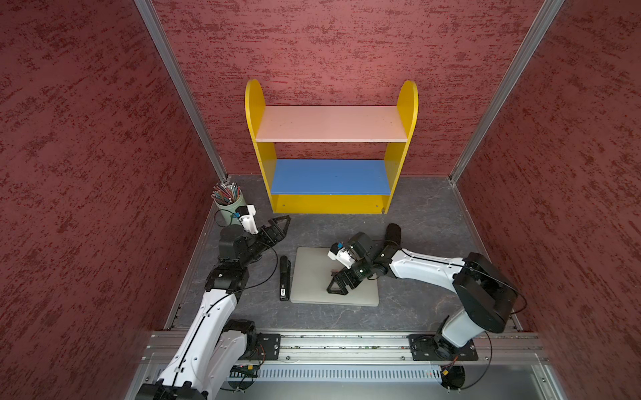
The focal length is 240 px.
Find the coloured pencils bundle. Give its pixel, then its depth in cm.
(226, 194), 98.5 cm
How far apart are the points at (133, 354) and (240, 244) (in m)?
0.507
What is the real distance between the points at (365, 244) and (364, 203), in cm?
42.1
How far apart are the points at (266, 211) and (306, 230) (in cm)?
20.9
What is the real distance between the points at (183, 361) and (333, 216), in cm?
73.8
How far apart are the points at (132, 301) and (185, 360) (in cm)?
41.5
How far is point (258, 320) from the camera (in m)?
0.808
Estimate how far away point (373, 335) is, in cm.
79.1
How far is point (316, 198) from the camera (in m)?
1.127
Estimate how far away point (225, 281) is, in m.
0.554
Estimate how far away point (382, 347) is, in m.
0.770
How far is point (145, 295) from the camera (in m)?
0.745
